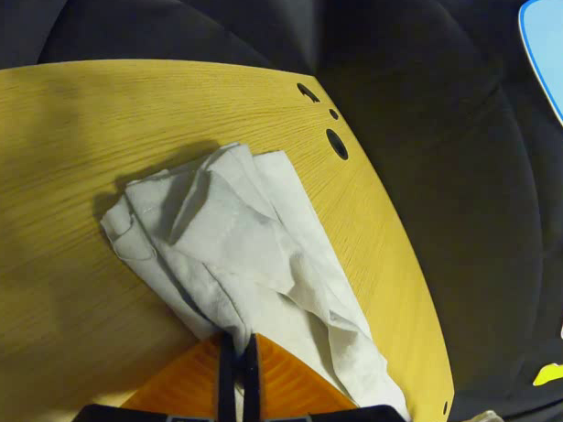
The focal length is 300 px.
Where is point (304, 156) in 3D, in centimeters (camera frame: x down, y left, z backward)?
(-6.5, -2.5, -30.7)

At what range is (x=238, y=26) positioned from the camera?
1.317 feet

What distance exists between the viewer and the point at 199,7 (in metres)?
0.353

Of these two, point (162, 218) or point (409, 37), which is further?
point (409, 37)

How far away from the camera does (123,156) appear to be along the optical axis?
0.137 meters

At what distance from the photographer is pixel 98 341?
89mm

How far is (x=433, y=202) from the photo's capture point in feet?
1.529

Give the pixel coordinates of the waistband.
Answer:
(252, 225)

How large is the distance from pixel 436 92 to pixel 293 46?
0.264 m

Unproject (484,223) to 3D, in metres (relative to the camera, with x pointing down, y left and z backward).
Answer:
(0.023, -0.344, -0.405)

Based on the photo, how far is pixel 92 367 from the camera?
0.082m

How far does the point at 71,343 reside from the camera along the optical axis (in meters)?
0.080

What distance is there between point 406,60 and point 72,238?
477 millimetres

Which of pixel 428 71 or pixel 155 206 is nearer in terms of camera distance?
pixel 155 206

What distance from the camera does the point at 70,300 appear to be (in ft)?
0.289

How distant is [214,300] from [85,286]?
0.057 m

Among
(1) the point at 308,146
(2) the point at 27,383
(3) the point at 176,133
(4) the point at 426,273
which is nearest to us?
(2) the point at 27,383

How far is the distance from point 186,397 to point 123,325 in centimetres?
5.0
